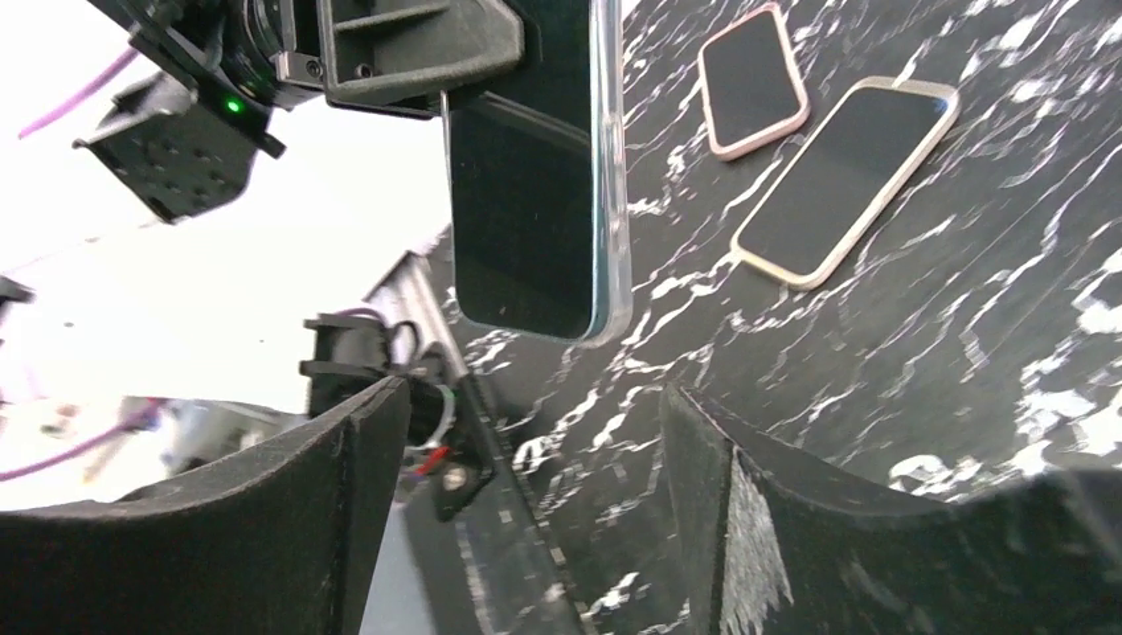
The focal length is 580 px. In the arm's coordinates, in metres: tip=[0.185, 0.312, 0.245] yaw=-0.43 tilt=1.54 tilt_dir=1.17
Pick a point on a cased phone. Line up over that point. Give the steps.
Cased phone: pixel (535, 135)
Where the gripper would land: (832, 567)
Gap right in the picture ~ 0.015 m (measured parallel to the ground, though from here the point appears left of the landing spot)
Gap up in the picture ~ 0.080 m
Picture right, in the arm's axes = (cos(yaw), sin(yaw)) = (cos(-0.43), sin(-0.43)) = (0.909, -0.417)
Picture up, in the arm's axes = (-sin(yaw), cos(yaw)) = (0.417, 0.909)
Move = gap right * picture right + gap up * picture up = 0.015 * (0.909, -0.417) + 0.080 * (0.417, 0.909) = (0.047, 0.066) m
Target = tip + move = (0.185, 0.312) + (0.047, 0.066) = (0.232, 0.378) m
Distance to move = sqrt(0.047**2 + 0.066**2) = 0.081 m
Lined up before moving (within 0.02 m)? 0.081 >= 0.02, so no
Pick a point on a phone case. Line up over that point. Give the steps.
Phone case: pixel (781, 128)
Where the gripper would land: (832, 567)
Gap right in the picture ~ 0.059 m (measured parallel to the ground, though from here the point appears left of the landing spot)
Gap up in the picture ~ 0.301 m
Picture right, in the arm's axes = (cos(yaw), sin(yaw)) = (cos(-0.43), sin(-0.43)) = (0.909, -0.417)
Picture up, in the arm's axes = (-sin(yaw), cos(yaw)) = (0.417, 0.909)
Move = gap right * picture right + gap up * picture up = 0.059 * (0.909, -0.417) + 0.301 * (0.417, 0.909) = (0.179, 0.249) m
Target = tip + move = (0.185, 0.312) + (0.179, 0.249) = (0.364, 0.561) m
Distance to move = sqrt(0.179**2 + 0.249**2) = 0.307 m
Lined up before moving (within 0.02 m)? 0.307 >= 0.02, so no
